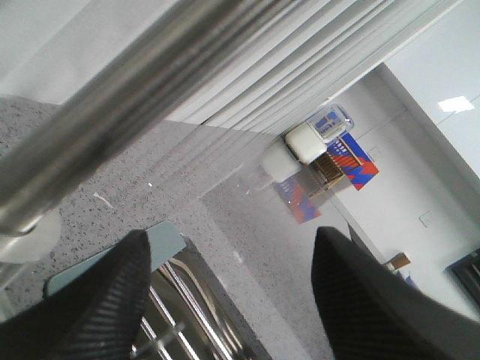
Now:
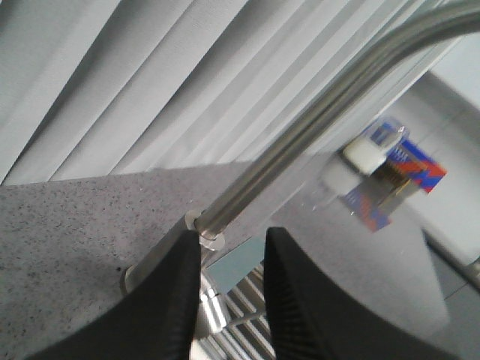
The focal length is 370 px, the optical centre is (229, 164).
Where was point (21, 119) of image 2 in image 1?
out of view
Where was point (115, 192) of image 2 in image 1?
out of view
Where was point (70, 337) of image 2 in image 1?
on the gripper
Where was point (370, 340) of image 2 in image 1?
on the gripper
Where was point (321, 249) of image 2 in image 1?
[250, 241]
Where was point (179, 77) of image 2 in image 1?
out of view
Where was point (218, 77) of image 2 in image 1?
out of view
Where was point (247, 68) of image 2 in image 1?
out of view
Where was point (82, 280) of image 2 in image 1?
out of view
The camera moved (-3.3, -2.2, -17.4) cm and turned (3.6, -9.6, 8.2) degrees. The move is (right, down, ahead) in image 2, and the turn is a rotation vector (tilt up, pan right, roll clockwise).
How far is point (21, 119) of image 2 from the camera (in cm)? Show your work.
In image 1: out of view, so can't triangulate
Depth by eye ≈ 28.6 cm
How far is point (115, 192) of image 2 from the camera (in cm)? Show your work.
In image 1: out of view, so can't triangulate
Depth by eye ≈ 42.8 cm
